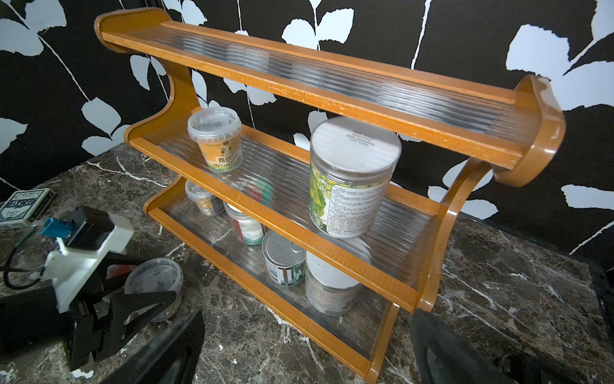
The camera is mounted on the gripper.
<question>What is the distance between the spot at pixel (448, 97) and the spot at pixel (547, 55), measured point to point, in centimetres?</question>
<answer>27.3 centimetres</answer>
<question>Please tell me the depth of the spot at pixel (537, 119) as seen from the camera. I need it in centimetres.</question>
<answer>Approximately 12.8 centimetres.</answer>
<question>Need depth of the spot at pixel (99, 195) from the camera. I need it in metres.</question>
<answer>I'd say 0.502 metres.</answer>
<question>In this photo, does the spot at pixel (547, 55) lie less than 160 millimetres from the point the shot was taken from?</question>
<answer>No.</answer>
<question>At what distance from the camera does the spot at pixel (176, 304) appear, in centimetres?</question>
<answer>Estimated at 31.7 centimetres.</answer>
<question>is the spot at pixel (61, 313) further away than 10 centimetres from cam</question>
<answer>Yes.</answer>
